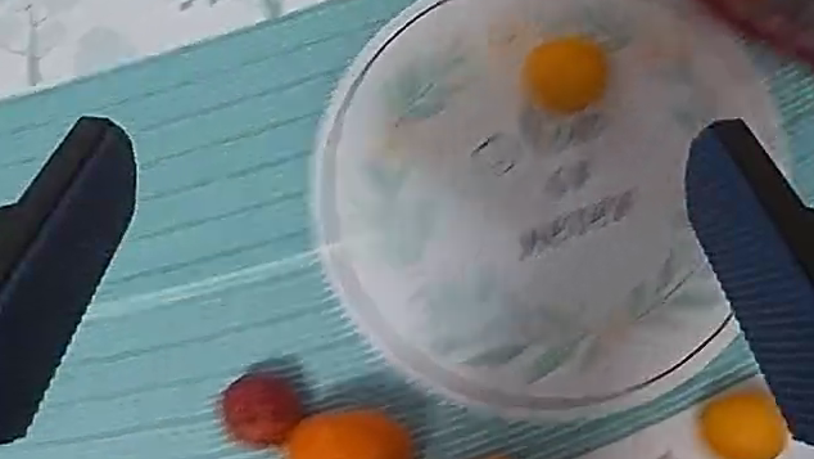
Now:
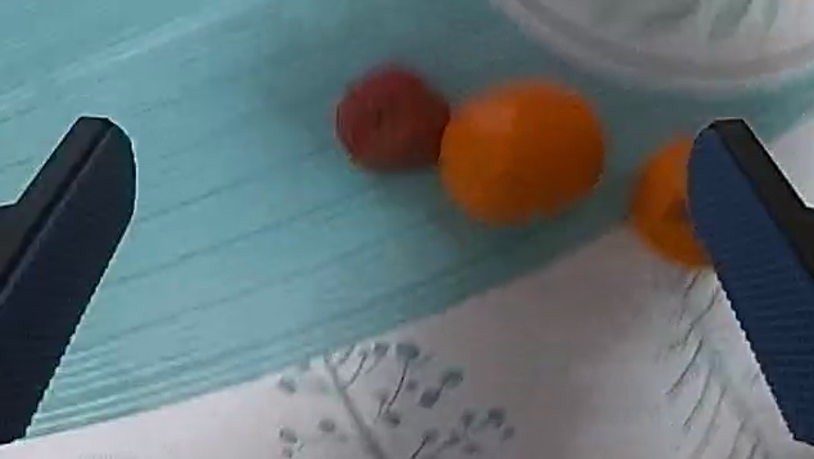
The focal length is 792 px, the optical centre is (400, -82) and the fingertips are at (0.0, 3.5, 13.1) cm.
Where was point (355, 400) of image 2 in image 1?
out of view
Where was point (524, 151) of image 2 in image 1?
[356, 447]
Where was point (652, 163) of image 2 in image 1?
out of view
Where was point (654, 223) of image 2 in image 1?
out of view
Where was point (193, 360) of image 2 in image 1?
out of view
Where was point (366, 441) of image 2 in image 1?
out of view
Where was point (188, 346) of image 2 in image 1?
out of view
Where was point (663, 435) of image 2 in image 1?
out of view
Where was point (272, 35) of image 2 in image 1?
[181, 324]
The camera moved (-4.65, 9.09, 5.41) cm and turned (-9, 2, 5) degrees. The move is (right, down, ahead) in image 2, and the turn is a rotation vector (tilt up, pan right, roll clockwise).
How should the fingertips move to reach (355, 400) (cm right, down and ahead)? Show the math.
Same point in image 1: out of view, so can't triangulate
Estimated depth ≈ 20.4 cm
Right of the camera ≈ -1.4 cm
Down from the camera ≈ 14.3 cm
From the fingertips = (right, down, depth) - fingertips = (-1.4, 14.3, 20.4) - (0.0, 3.5, 13.1) = (-1.4, 10.8, 7.3) cm
Would closing now pinch that exact spot? no
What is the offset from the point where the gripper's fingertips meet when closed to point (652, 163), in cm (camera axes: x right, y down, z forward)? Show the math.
Same point in image 1: out of view, so can't triangulate
Estimated depth ≈ 20.7 cm
Right of the camera ≈ 7.1 cm
Down from the camera ≈ 6.9 cm
From the fingertips = (right, down, depth) - fingertips = (7.1, 6.9, 20.7) - (0.0, 3.5, 13.1) = (7.1, 3.4, 7.6) cm
Would closing now pinch that exact spot? no
